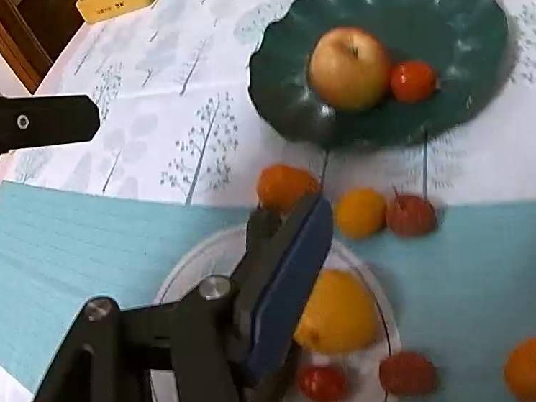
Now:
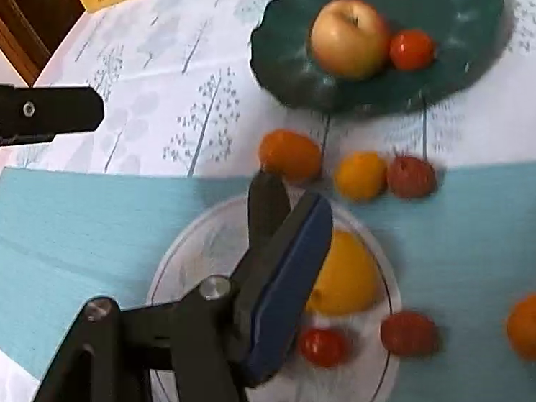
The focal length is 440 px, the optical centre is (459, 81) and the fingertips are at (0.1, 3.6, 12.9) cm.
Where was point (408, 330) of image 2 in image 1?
[407, 371]
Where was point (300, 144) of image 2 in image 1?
[298, 180]
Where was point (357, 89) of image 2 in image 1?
[357, 121]
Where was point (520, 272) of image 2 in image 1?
[520, 313]
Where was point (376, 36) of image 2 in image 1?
[376, 66]
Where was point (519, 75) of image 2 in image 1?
[523, 108]
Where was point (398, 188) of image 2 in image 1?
[397, 227]
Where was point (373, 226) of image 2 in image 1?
[373, 264]
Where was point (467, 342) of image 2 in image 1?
[465, 383]
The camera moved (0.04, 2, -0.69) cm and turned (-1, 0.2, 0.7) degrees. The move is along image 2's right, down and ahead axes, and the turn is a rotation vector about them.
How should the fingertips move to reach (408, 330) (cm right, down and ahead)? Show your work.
In image 1: (407, 371)
Lens distortion: too large to triangulate
Depth by eye: about 20.8 cm
Right of the camera: about -2.7 cm
Down from the camera: about 13.4 cm
Offset = (right, down, depth) - fingertips = (-2.7, 13.4, 20.8) - (0.1, 3.6, 12.9) = (-2.8, 9.8, 7.9) cm
Between the fingers? no
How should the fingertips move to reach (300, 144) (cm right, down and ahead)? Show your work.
In image 1: (298, 180)
Lens distortion: too large to triangulate
Depth by eye: about 29.0 cm
Right of the camera: about -11.0 cm
Down from the camera: about 4.4 cm
Offset = (right, down, depth) - fingertips = (-11.0, 4.4, 29.0) - (0.1, 3.6, 12.9) = (-11.1, 0.8, 16.1) cm
Between the fingers? no
